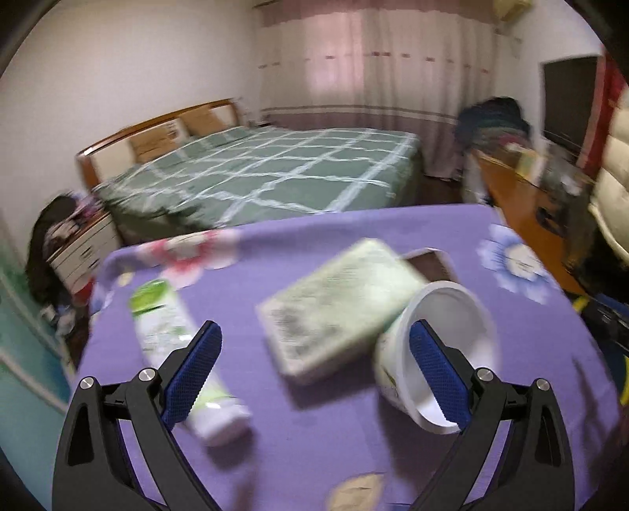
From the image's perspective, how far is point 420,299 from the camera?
126 millimetres

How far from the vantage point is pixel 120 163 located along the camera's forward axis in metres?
1.441

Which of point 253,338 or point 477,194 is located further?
point 477,194

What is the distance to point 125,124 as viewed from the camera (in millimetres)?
1399

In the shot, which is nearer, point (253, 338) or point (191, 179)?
point (253, 338)

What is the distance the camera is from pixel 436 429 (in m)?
0.087

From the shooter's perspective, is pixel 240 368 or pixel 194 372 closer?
pixel 194 372

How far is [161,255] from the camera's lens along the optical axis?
285 mm

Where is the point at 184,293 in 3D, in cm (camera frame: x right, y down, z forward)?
(-14.6, 4.0, 24.8)

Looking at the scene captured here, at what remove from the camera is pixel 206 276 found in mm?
269

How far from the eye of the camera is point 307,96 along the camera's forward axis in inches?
99.45

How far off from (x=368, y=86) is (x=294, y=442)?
299.6 cm

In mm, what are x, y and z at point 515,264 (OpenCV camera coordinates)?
(263, 7, 230)

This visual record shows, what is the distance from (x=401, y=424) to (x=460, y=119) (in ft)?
8.591

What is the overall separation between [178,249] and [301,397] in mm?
241

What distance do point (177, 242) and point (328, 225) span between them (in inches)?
7.94

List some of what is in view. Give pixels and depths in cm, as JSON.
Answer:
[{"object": "pale green carton", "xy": [337, 302], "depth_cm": 17.2}, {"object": "green label", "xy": [157, 327], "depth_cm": 14.9}, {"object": "white plastic cup", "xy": [462, 329], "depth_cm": 13.7}]

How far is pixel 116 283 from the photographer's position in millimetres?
266
